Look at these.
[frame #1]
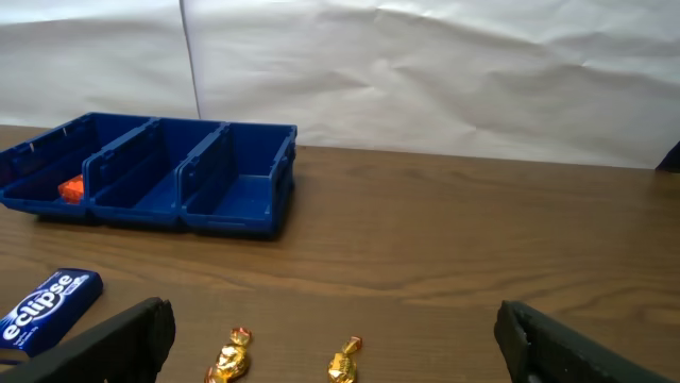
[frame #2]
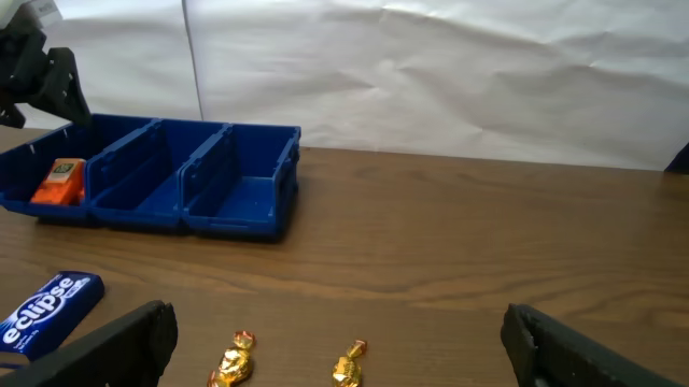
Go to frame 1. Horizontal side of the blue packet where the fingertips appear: right
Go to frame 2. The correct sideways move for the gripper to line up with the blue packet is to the left.
